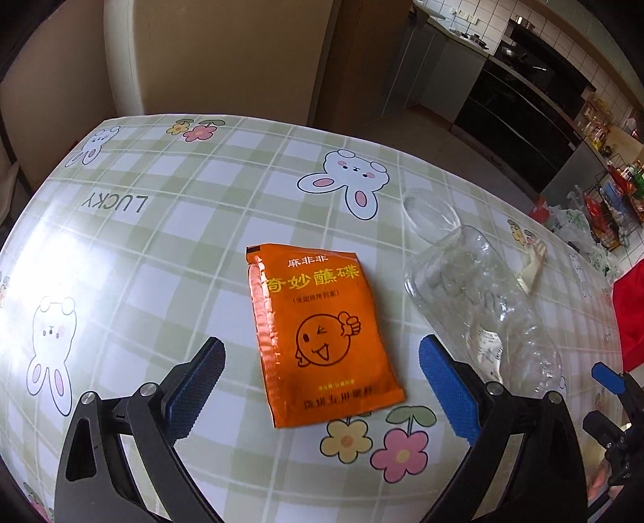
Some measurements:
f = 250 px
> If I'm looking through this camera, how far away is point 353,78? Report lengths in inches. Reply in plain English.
From the lens, point 353,78 is about 23.4 in away.
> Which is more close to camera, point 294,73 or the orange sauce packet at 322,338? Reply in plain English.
Between point 294,73 and the orange sauce packet at 322,338, the lens is nearest to the orange sauce packet at 322,338.
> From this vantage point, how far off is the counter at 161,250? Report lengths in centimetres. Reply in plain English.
The range from the camera to the counter at 161,250 is 15.5 cm.
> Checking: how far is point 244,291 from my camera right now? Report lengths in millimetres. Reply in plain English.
Relative to the camera, point 244,291 sits at a depth of 153 mm.
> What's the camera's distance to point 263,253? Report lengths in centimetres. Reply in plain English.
The camera is separated from point 263,253 by 16.1 cm.
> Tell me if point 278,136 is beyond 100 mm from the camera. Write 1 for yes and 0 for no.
1
